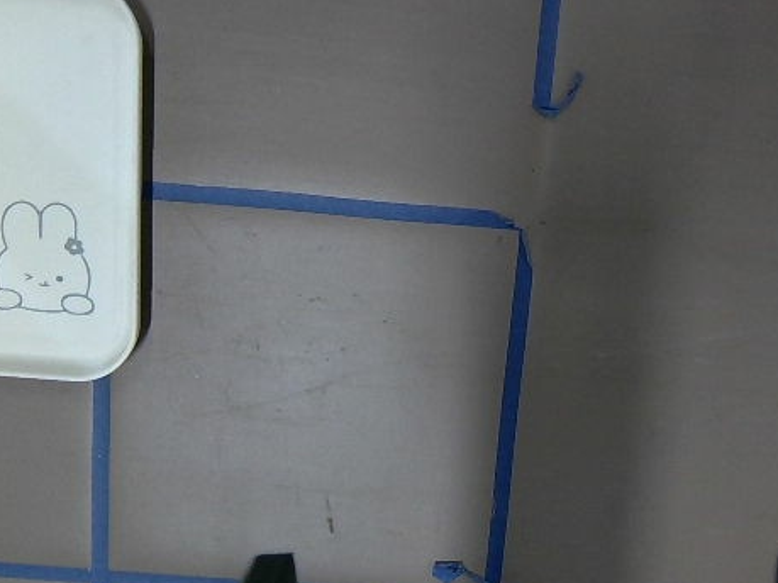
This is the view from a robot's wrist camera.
- The tray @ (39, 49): left or right of the hand? Return JSON.
- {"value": "left"}
- In the approach direction, what's the distance between the fingertips and the tray, in inches? Return JSON.
- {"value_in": 11.1}
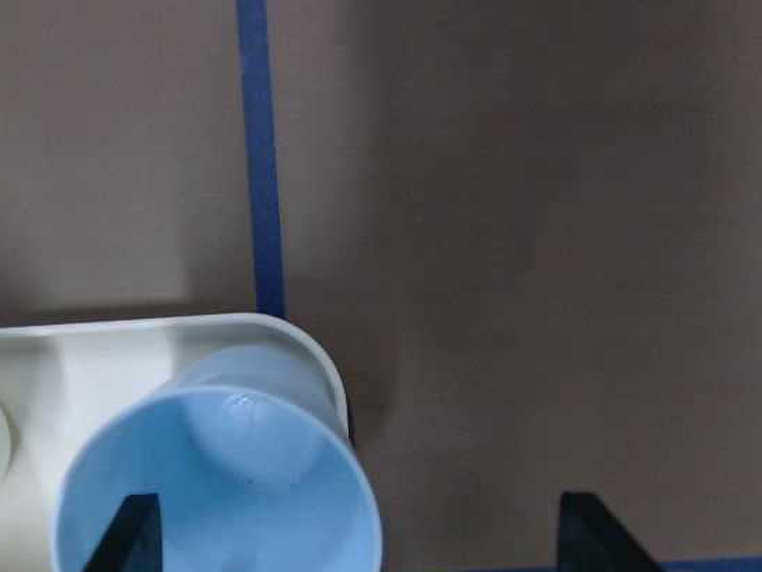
- The blue cup: left or right of the hand? Return JSON.
- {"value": "left"}
- In the approach direction, what's the distance between the fingertips and the tray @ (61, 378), in inches? Return JSON.
- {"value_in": 2.8}
